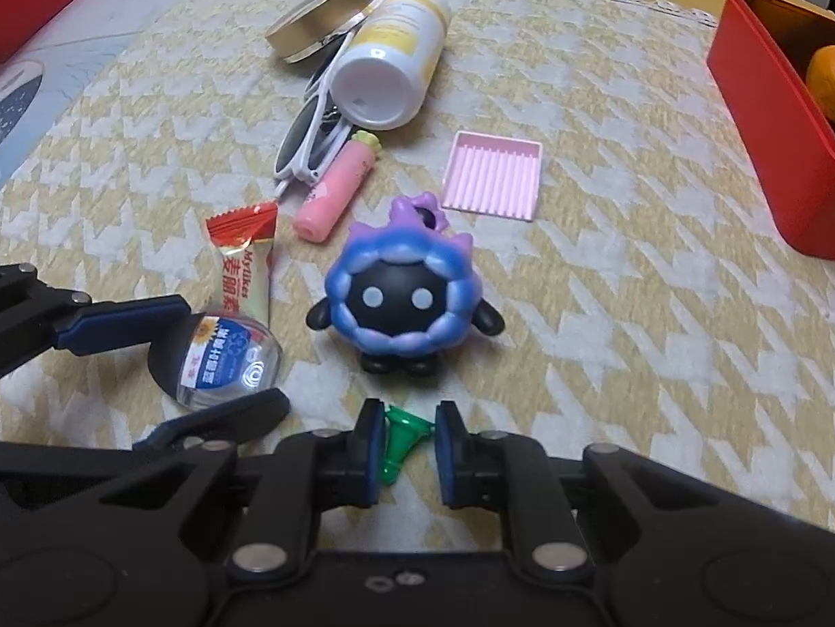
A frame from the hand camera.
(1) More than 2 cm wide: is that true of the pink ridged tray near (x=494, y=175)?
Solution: Yep
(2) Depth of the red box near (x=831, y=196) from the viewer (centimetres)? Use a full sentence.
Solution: Looking through the camera, the red box near (x=831, y=196) is about 16.8 cm away.
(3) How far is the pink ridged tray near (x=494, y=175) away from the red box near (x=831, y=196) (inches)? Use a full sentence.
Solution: The red box near (x=831, y=196) lies at a distance from the pink ridged tray near (x=494, y=175) of about 6.5 in.
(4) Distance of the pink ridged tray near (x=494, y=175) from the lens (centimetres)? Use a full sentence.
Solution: The pink ridged tray near (x=494, y=175) is at a depth of 22.9 cm.
